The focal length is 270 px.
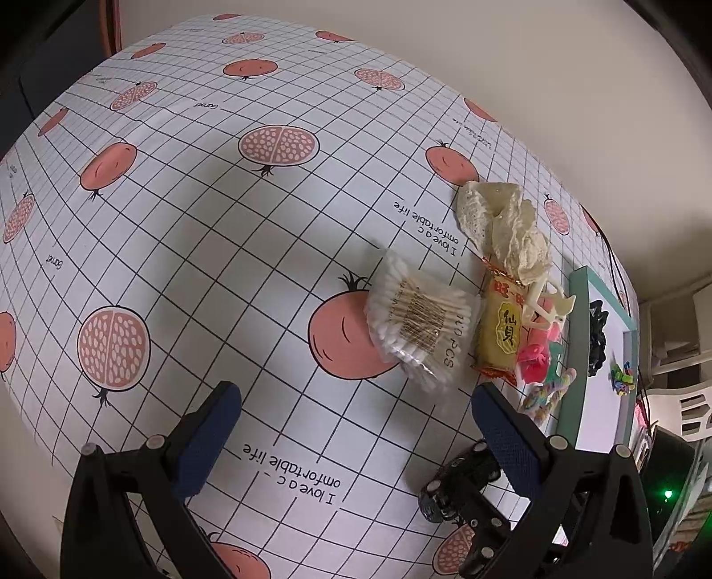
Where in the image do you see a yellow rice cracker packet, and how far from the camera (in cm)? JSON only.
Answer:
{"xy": [500, 332], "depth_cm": 18.4}

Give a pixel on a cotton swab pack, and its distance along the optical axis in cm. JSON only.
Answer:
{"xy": [418, 321], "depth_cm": 16.1}

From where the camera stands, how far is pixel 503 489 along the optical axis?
0.585ft

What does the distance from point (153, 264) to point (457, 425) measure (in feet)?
0.827

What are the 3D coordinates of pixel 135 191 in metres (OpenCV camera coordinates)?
(-0.185, -0.097, 0.160)

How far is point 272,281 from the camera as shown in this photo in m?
0.175

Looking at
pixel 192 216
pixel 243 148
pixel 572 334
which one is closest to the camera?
pixel 192 216

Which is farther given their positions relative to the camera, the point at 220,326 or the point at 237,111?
the point at 237,111

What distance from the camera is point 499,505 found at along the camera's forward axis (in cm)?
17.3

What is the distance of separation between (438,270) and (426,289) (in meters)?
0.054

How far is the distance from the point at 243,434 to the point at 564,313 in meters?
0.272

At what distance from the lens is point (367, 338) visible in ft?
0.598

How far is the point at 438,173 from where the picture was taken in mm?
248

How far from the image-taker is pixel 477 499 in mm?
120

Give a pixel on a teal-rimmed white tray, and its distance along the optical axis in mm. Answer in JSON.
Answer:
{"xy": [578, 356], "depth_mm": 222}

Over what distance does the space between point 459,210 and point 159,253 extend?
254 mm

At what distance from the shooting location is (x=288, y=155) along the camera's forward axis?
20.6 cm

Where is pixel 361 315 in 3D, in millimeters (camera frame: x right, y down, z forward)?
(4, 6, 185)

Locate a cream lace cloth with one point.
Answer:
(503, 222)

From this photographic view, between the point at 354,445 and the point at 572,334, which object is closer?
the point at 354,445

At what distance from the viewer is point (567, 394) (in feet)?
0.713
